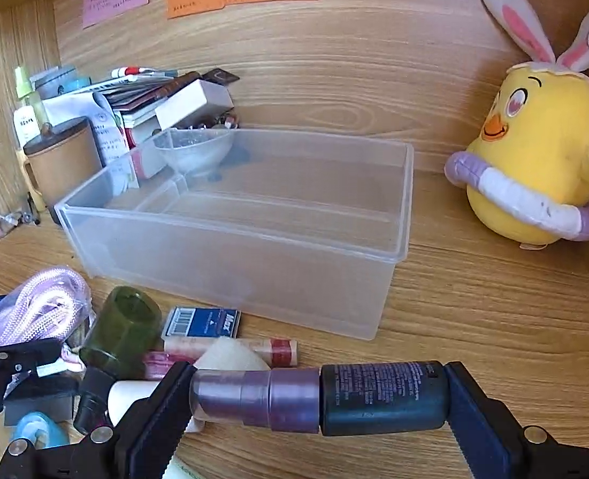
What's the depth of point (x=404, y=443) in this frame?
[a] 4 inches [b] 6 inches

b

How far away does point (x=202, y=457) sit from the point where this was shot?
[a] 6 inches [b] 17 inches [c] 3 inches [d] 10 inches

a

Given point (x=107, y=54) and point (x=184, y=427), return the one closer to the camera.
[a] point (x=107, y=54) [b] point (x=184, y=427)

b

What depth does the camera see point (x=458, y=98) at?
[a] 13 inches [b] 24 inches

a

